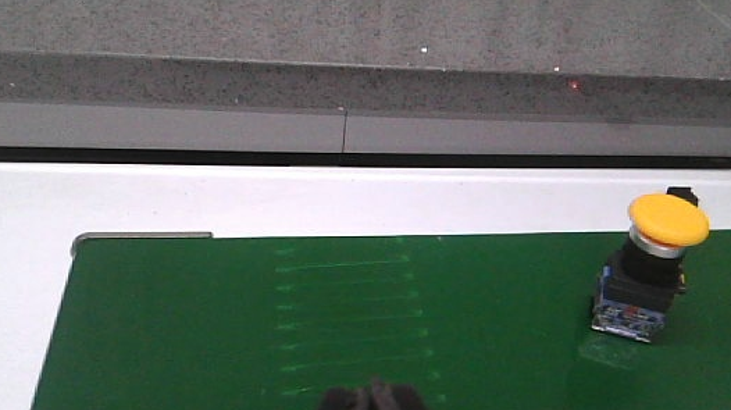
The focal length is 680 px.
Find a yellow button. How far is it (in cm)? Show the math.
Location: (666, 218)
Opposite edges: (631, 219), (708, 219)
Size in pixels = 708 - 631 = 77 px
Actual size ≈ 3.7 cm
Depth = focal length · actual size / size in pixels = 680 · 3.7 / 77 = 32.7 cm
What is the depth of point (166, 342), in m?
0.348
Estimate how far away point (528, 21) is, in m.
0.631
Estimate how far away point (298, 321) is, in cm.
36.7
